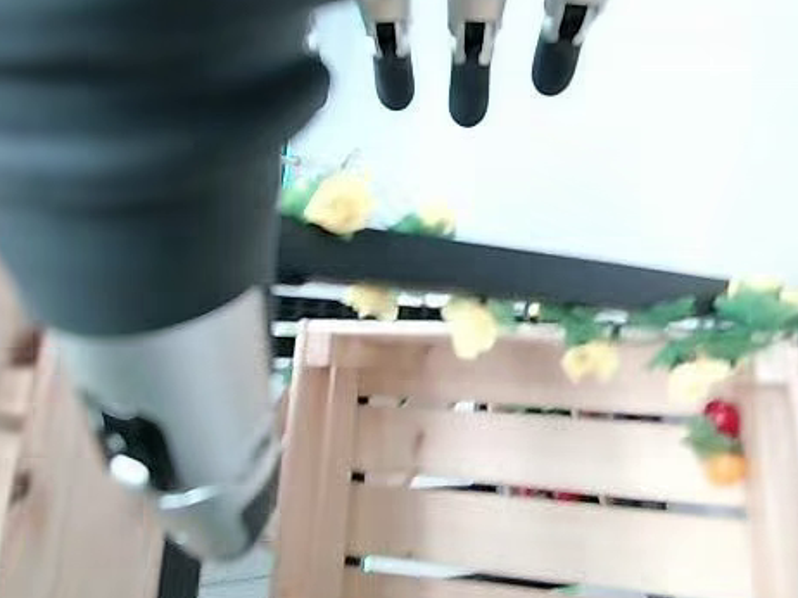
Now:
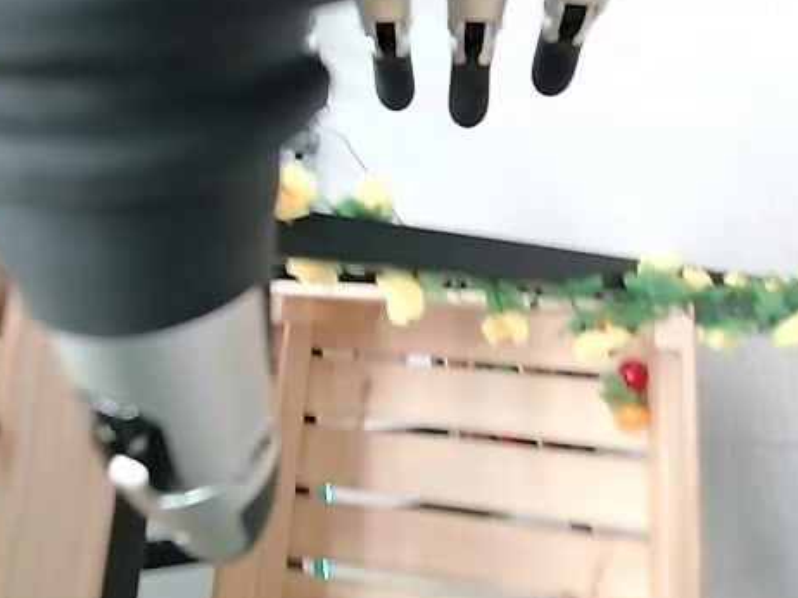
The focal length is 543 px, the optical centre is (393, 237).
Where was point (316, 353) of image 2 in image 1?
[363, 400]
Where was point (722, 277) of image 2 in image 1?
out of view
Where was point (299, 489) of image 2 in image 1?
[349, 559]
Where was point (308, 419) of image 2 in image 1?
[356, 476]
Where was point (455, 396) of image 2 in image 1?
[520, 447]
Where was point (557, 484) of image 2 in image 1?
[642, 549]
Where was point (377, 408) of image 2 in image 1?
[431, 463]
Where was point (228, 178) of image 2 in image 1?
on the gripper
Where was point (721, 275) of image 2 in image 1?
out of view
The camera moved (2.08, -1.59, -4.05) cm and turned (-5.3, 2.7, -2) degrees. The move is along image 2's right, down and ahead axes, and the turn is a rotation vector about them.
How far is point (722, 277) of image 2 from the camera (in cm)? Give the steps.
Match in image 1: out of view, so can't triangulate
Depth ≈ 49.9 cm
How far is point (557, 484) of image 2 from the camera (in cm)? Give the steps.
Match in image 1: (642, 549)
Lens distortion: small
Corrected for the turn = (642, 549) rotated by (5.3, -2.7, 2) degrees = (592, 488)
Parallax in x = 592 − 557 = 35 px
Pixels from centre = 592 − 393 = 199 px
Depth = (focal length × move right − pixels from centre × move ahead) / parallax = (543 × 2.08 − 199 × (-4.05)) / 35 = (1129.44 − (-805.95)) / 35 = 1935.39 / 35 = 55.3 cm
